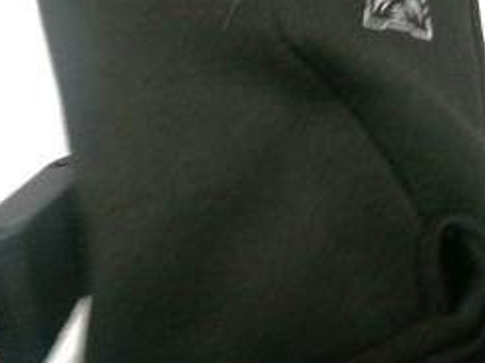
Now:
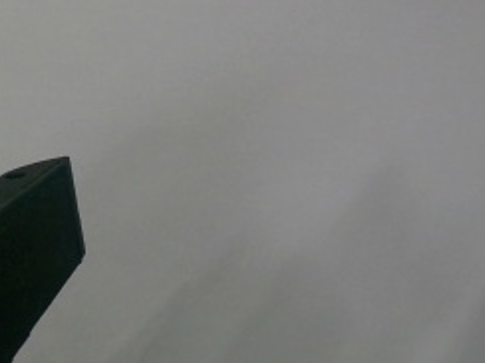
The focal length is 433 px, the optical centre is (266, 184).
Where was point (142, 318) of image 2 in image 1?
out of view
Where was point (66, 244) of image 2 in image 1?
on the gripper
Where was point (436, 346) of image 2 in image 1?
out of view
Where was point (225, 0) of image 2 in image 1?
out of view
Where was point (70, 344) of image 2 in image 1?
out of view
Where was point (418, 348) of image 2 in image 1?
out of view
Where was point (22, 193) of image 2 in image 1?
on the gripper
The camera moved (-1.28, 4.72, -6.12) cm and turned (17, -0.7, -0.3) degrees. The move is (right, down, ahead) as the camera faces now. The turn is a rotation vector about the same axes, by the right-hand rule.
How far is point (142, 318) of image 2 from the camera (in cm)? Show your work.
Same point in image 1: out of view, so can't triangulate
Depth by eye: about 13.2 cm
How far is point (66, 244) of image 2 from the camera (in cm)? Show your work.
Same point in image 1: it moves with the camera, so can't triangulate
Depth by eye: about 8.0 cm
